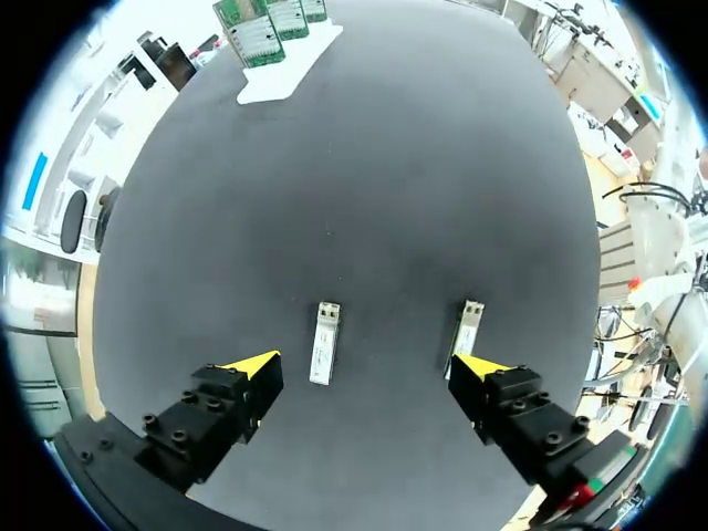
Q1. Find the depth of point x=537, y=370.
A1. 13.3 centimeters

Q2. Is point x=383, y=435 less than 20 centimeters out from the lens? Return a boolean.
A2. True

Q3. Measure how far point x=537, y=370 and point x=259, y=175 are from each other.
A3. 28.3 centimeters

